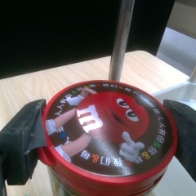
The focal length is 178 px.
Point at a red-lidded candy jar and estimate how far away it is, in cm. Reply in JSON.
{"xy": [109, 122], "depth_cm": 8.2}
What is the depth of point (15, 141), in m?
0.06
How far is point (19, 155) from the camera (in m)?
0.07
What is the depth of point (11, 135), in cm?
6.3
